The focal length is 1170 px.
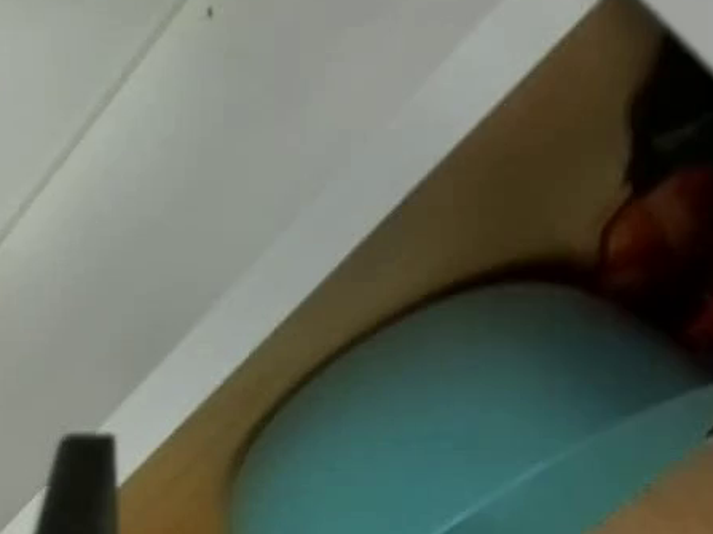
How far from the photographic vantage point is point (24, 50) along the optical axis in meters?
0.81

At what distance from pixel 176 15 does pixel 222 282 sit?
0.18 m

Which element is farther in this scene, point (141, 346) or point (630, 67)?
point (141, 346)

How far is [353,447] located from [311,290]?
0.04 metres

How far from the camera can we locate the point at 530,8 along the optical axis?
284mm

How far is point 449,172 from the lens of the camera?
297 millimetres

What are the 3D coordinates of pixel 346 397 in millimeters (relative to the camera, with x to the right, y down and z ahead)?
(-3, 37, 327)

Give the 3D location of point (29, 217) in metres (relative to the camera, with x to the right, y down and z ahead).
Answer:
(-0.234, -0.036, 0.819)

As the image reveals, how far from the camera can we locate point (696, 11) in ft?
0.83

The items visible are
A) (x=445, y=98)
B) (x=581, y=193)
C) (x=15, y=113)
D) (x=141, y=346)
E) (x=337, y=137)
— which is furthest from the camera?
(x=15, y=113)

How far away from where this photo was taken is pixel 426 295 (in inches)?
13.81

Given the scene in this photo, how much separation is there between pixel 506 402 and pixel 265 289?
7.0 cm

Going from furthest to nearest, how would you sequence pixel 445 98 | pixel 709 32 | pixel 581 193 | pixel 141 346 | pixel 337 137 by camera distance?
pixel 141 346, pixel 337 137, pixel 581 193, pixel 445 98, pixel 709 32

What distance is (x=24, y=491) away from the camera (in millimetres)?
813

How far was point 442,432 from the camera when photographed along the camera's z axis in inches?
12.08

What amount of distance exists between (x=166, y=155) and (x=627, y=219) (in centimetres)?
42.6

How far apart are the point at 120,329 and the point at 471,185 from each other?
502mm

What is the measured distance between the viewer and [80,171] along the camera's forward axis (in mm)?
795

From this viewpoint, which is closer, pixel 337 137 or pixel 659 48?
pixel 659 48

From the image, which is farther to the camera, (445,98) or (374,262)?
(374,262)

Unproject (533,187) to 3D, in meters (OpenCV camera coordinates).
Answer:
(0.048, -0.021, 0.334)

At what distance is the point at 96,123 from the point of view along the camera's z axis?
790 mm
